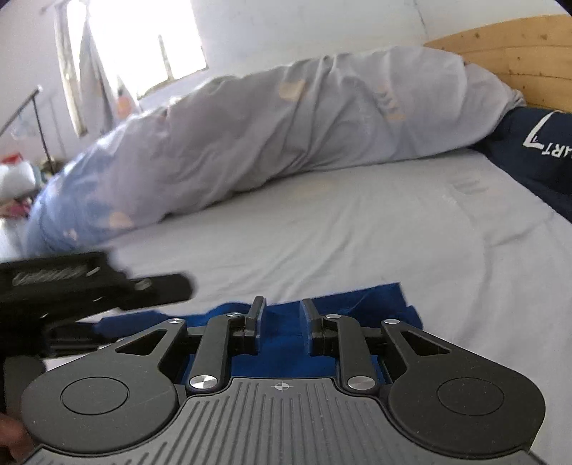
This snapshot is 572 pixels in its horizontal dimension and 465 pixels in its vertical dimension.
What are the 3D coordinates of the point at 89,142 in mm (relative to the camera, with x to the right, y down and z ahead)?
(-1064, -551, 1147)

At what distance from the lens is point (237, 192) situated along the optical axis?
2.195 feet

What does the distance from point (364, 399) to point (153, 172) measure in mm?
693

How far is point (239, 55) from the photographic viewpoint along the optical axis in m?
1.031

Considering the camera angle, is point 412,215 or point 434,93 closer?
point 412,215

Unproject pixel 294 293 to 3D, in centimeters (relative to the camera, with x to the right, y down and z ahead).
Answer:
(1.4, 5.8, 29.9)

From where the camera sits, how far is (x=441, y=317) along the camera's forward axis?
0.207m

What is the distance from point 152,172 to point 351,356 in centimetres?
68.0

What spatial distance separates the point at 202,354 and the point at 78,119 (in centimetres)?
179.8

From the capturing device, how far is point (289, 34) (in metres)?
0.966

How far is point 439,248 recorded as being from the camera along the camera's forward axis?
0.289 m

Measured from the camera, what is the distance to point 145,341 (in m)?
0.078

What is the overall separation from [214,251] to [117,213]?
40.4cm

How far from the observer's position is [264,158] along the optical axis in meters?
0.635

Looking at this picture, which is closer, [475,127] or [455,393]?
[455,393]

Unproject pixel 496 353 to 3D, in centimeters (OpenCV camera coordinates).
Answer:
(17.3, 8.9, 15.2)

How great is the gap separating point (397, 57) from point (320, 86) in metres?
0.253

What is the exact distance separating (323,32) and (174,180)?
971mm

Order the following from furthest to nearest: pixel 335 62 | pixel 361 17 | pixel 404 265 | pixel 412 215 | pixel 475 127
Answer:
pixel 361 17 > pixel 335 62 > pixel 475 127 > pixel 412 215 > pixel 404 265

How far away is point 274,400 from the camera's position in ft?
0.174

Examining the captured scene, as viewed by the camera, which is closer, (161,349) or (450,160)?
(161,349)

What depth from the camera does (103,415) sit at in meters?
0.040

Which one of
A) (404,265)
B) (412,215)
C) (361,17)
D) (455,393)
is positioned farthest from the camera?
(361,17)
